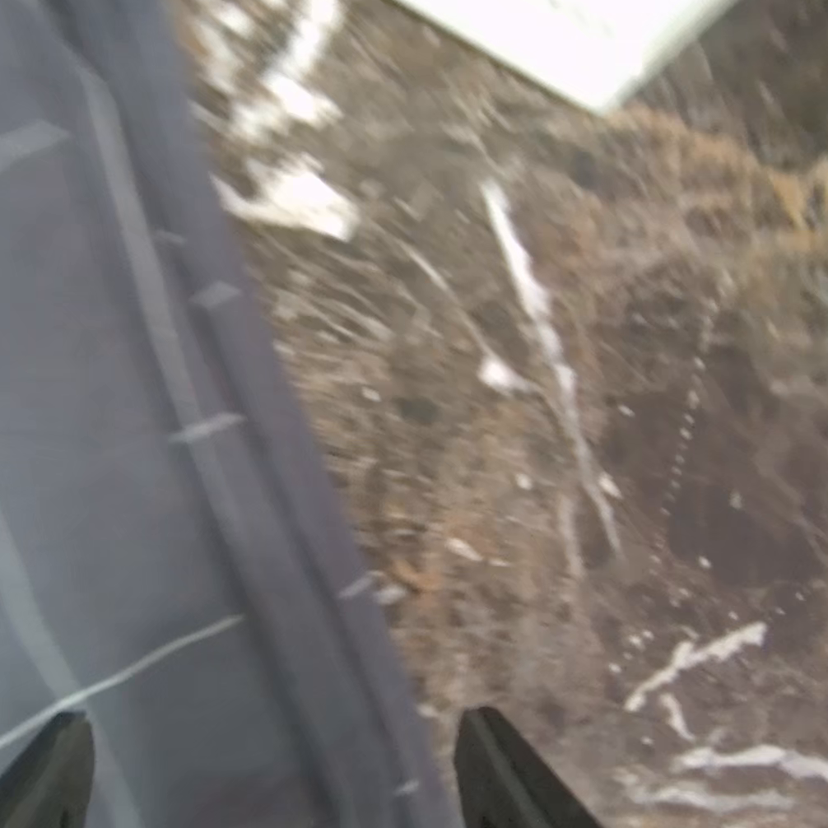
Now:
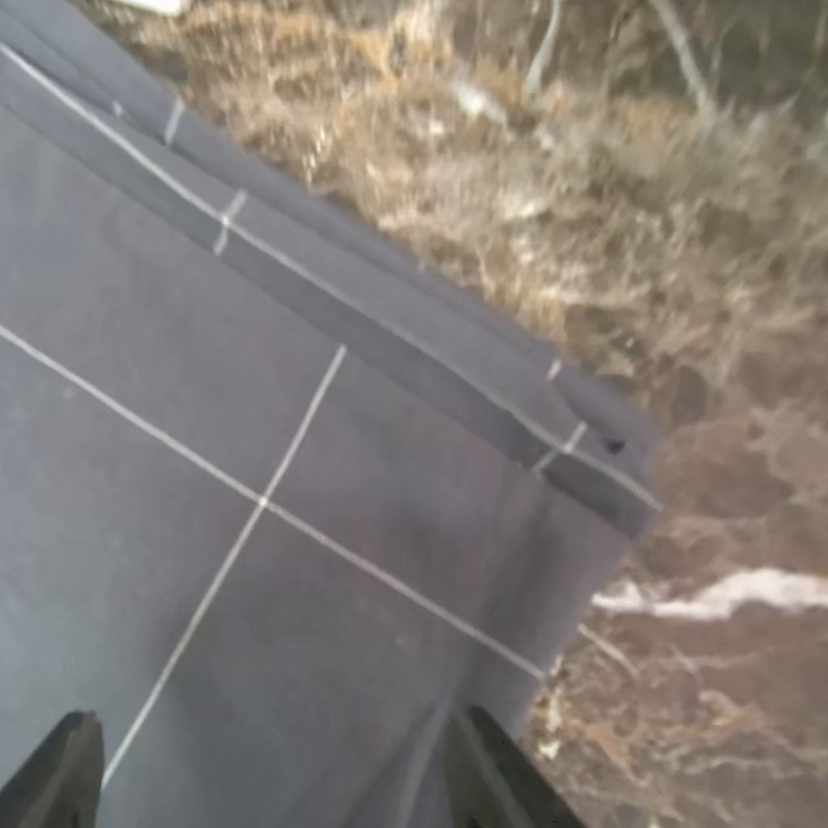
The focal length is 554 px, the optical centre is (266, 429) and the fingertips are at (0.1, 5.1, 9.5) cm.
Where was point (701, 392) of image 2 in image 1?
out of view
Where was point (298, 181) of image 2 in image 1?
[696, 325]
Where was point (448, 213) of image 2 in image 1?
out of view
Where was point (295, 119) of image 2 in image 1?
[701, 256]
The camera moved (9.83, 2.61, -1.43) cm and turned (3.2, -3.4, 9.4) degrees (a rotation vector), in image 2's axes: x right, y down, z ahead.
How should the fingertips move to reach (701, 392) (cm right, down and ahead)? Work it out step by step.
Match in image 1: out of view, so can't triangulate
Depth by eye ≈ 13.5 cm
Right of the camera = (x - centre x) × depth / focal length = (701 - 266) × 13.5 / 554 = 10.6 cm
Down from the camera = (y - centre y) × depth / focal length = (392 - 429) × 13.5 / 554 = -0.9 cm
From the fingertips = (right, down, depth) - fingertips = (10.6, -0.9, 13.5) - (0.1, 5.1, 9.5) = (10.5, -6.0, 4.0) cm
Would the fingertips close on that exact spot? no
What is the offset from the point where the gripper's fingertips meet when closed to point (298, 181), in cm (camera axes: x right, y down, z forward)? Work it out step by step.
Match in image 1: (696, 325)
Lens distortion: small
With the camera's turn undone = (696, 325) rotated by (-3.2, 3.4, -9.4) degrees = (724, 279)
Shift in x = 724 - 298 = 426 px
Pixels from centre = 724 - 266 = 458 px
Depth = (focal length × move right - pixels from centre × move ahead) / shift = (554 × 9.83 - 458 × (-1.43)) / 426 = (5445.82 - (-654.94)) / 426 = 6100.76 / 426 = 14.3 cm
Right of the camera ≈ 0.8 cm
Down from the camera ≈ -6.0 cm
From the fingertips = (right, down, depth) - fingertips = (0.8, -6.0, 14.3) - (0.1, 5.1, 9.5) = (0.7, -11.1, 4.8) cm
Would the fingertips close on that exact spot? no
